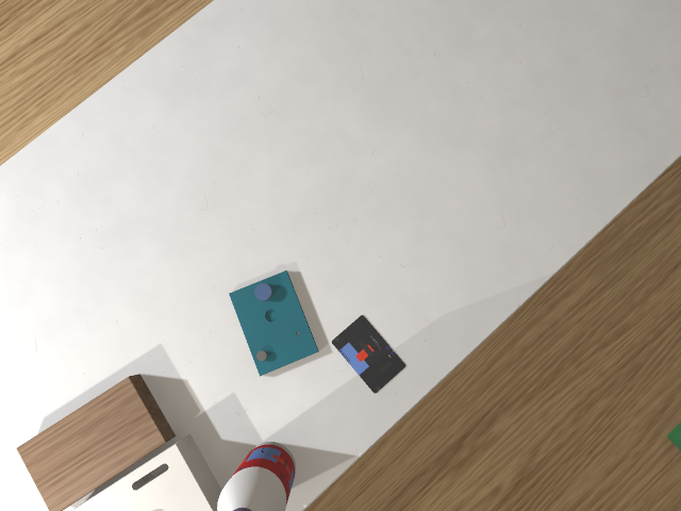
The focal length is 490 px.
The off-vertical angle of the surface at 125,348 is 90°.
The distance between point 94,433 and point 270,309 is 9.8in.
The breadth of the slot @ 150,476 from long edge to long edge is 0.3in.
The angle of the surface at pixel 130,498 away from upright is 90°.
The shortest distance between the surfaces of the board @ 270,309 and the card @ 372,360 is 0.8in.
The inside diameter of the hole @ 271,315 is 0.6in.
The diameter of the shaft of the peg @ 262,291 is 0.8in.
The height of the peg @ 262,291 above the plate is 0.4in.
